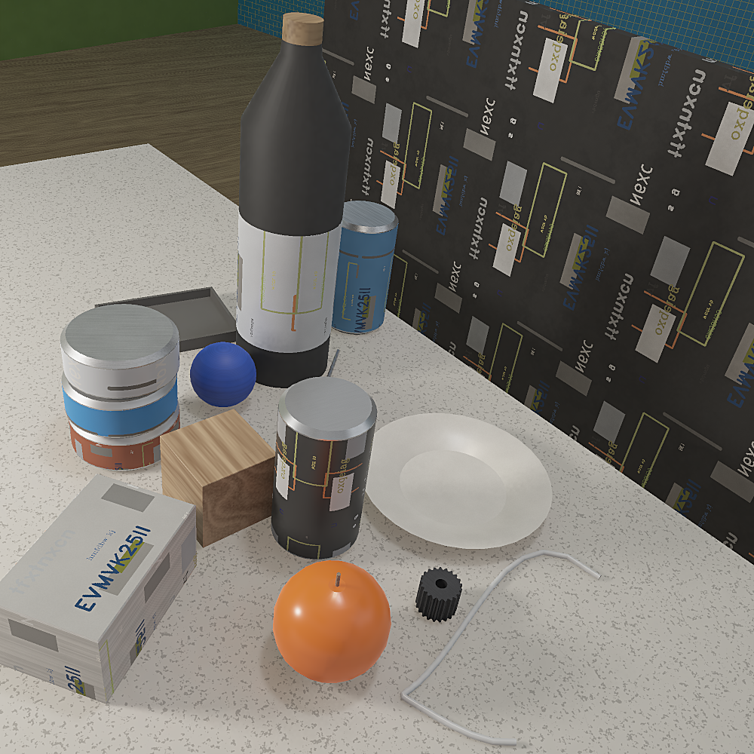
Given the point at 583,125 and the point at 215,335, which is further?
the point at 583,125

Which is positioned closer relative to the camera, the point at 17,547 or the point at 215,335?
the point at 17,547

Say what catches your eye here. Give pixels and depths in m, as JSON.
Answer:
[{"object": "cube", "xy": [219, 474], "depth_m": 0.551}]

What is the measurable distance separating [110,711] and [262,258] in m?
0.358

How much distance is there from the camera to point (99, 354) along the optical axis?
1.874 ft

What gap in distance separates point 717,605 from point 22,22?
158.62 inches

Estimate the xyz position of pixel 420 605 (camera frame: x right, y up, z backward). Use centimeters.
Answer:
(3.0, -15.6, -54.9)

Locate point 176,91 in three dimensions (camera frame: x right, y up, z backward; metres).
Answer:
(-0.906, 1.291, -3.621)

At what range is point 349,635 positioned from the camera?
465 mm

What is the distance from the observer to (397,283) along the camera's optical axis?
134.1cm

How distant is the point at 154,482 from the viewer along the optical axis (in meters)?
0.622

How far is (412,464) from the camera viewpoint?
669 mm

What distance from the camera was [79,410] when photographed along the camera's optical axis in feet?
1.938

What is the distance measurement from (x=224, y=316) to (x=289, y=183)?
231 millimetres

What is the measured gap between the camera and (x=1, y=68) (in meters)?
3.578

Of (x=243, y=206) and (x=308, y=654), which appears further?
(x=243, y=206)

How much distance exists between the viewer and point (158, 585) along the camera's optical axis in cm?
50.1

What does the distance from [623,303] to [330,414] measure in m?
0.616
